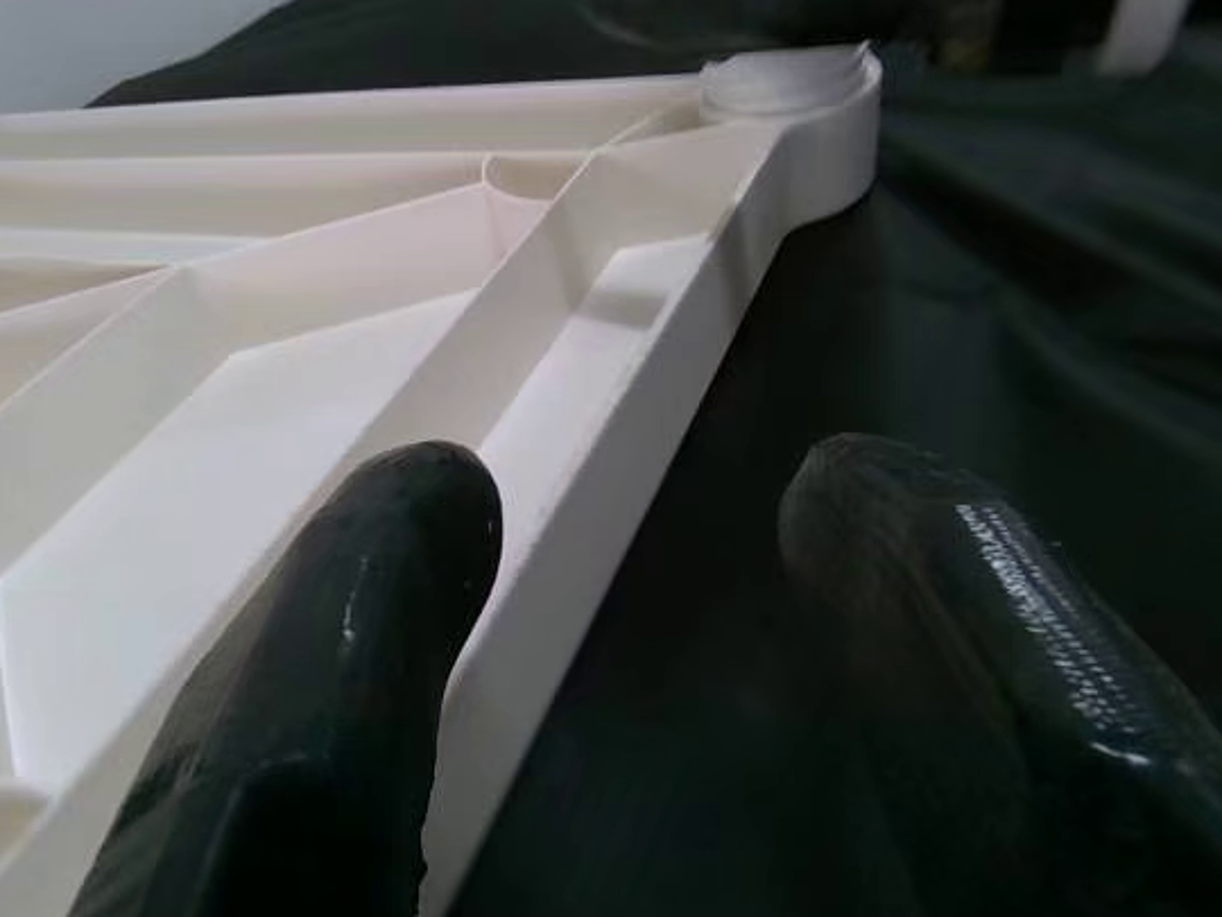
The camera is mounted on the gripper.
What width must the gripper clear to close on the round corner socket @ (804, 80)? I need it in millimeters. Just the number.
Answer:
17
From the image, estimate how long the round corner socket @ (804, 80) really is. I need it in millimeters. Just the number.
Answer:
44
